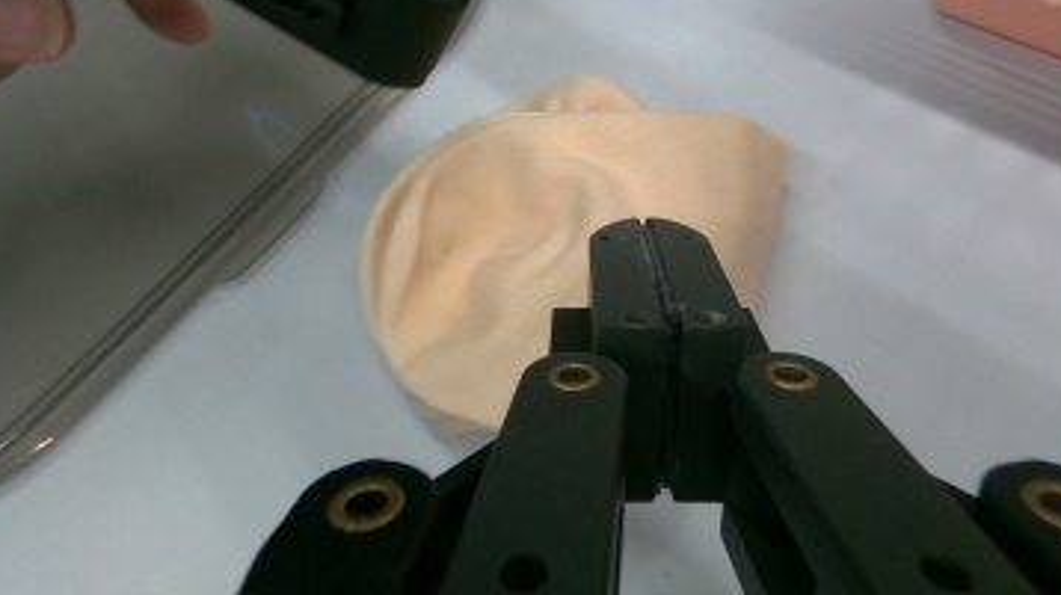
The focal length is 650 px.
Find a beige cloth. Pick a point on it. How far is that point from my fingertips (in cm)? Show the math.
Where the fingertips would meet: at (642, 276), depth ~ 11.2 cm
Beige cloth: at (582, 161), depth ~ 15.1 cm
Forward = object depth - fingertip depth = 15.1 - 11.2 = 3.9 cm
Right of the fingertips ~ -1.1 cm
Down from the fingertips ~ -2.5 cm
Distance = sqrt(forward**2 + right**2 + down**2) = sqrt(3.9**2 + (-1.1)**2 + (-2.5)**2) = 4.8 cm
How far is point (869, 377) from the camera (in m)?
0.137
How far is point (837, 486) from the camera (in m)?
0.055
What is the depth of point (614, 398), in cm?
6.6
